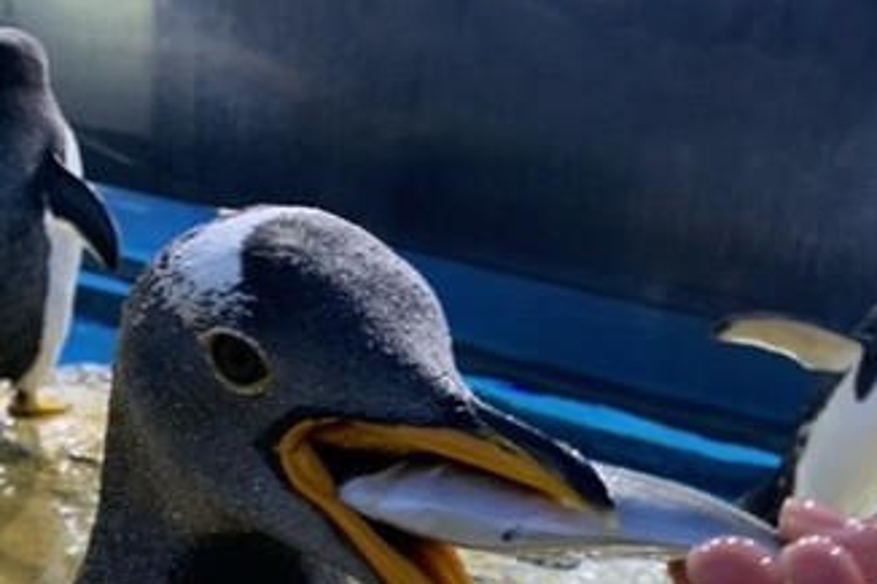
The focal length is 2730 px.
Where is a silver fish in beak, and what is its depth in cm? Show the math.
Pixel: (542, 518)
Edge pixels: (337, 491), (773, 528)
Size in the image = sqrt((773 - 337)**2 + (528 - 491)**2) = 438 px
True size ~ 11.0 cm
Distance = focal length * true size / size in the image = 2730 * 11.0 / 438 = 68.6 cm
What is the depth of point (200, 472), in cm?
74.3
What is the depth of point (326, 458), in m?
0.734
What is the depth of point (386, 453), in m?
0.729
